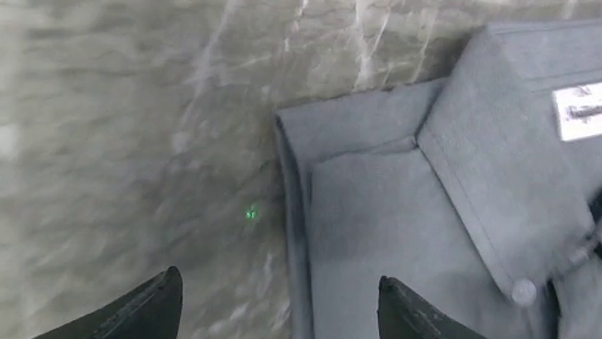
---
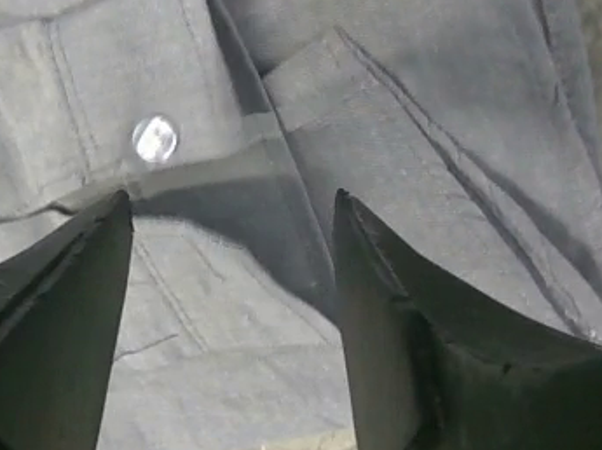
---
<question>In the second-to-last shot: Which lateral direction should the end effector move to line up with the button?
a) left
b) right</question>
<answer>b) right</answer>
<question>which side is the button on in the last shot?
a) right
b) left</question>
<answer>b) left</answer>
